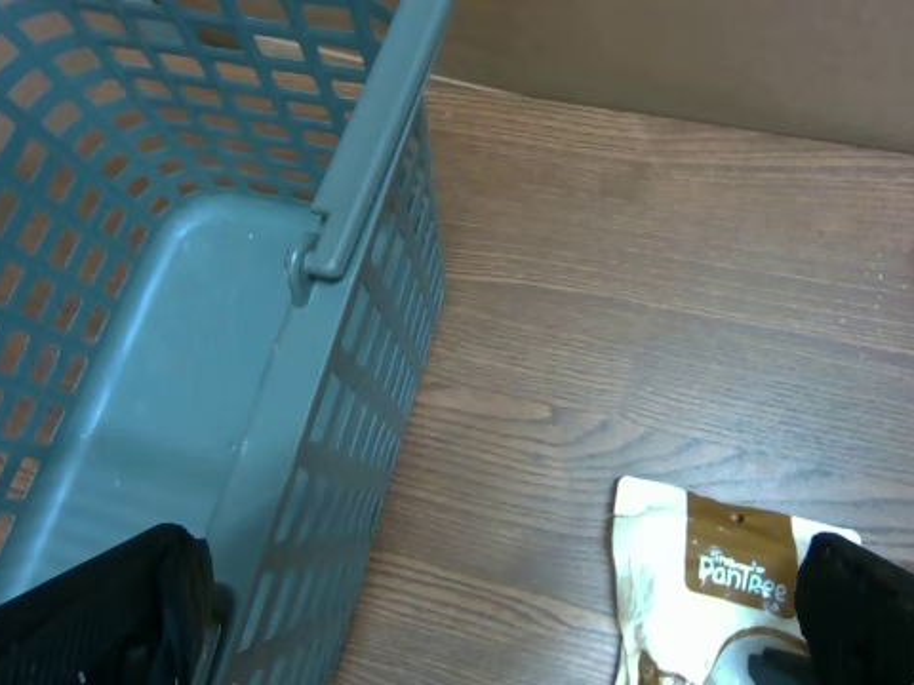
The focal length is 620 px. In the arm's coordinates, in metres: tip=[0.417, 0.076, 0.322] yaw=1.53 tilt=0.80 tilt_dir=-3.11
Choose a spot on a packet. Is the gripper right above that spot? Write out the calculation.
Packet: at (709, 554)
Spot straight below the gripper: (528, 563)
Offset right in the image: about 0.109 m
Offset up in the image: about 0.005 m
Image right, in the arm's axes = (cos(yaw), sin(yaw)) = (cos(1.53), sin(1.53)) = (0.041, 0.999)
Image up, in the arm's axes = (-sin(yaw), cos(yaw)) = (-0.999, 0.041)
Move = offset right * image right + offset up * image up = 0.109 * (0.041, 0.999) + 0.005 * (-0.999, 0.041) = (-0.001, 0.109) m
Target = tip + move = (0.417, 0.076) + (-0.001, 0.109) = (0.416, 0.185) m
Length of the move = sqrt((-0.001)^2 + 0.109^2) = 0.109 m
Lined up (within 0.02 m)? 0.109 >= 0.02, so no
